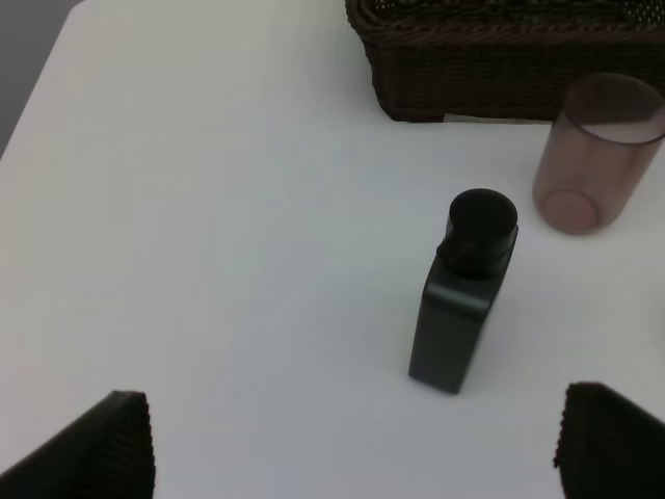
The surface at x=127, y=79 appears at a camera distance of 53.8 centimetres.
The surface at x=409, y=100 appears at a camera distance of 49.1 centimetres.
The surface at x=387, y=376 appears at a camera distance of 38.7 centimetres.
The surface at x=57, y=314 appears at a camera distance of 41.0 centimetres.
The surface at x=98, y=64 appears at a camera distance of 54.8 centimetres.
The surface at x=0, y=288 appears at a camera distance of 42.1 centimetres.
